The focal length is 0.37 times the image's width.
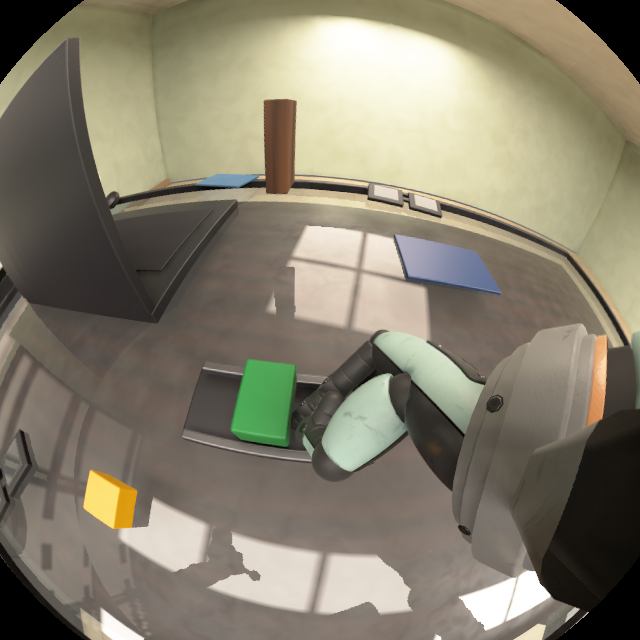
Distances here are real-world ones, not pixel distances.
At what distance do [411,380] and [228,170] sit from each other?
4020 mm

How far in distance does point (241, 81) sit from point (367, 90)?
1.677 metres

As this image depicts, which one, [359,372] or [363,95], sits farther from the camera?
[363,95]

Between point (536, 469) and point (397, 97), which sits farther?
point (397, 97)

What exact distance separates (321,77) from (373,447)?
3.639 m

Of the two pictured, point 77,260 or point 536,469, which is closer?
point 536,469

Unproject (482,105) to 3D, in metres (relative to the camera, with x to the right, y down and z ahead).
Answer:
(2.264, -2.988, 1.803)

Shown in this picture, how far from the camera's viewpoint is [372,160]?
2830 mm

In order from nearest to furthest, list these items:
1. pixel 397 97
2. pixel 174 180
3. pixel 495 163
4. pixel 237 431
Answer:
1. pixel 237 431
2. pixel 397 97
3. pixel 495 163
4. pixel 174 180

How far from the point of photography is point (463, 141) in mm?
2328

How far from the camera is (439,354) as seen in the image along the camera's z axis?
75 millimetres

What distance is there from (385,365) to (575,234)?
21.070 feet

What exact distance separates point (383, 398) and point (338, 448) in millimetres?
24

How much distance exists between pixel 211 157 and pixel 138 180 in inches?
46.41

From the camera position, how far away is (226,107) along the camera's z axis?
222.4cm

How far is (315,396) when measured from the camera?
5.16 inches

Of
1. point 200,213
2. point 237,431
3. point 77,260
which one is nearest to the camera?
point 237,431

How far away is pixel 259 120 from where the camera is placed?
242.5cm

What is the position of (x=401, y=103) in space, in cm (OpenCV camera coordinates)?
(107.1, -284.4, 210.5)

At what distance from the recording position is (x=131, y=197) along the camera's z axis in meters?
0.512

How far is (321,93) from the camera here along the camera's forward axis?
2.118m

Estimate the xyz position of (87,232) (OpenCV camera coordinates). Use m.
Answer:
(-0.217, -0.082, 0.137)

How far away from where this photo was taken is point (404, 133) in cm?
244.2
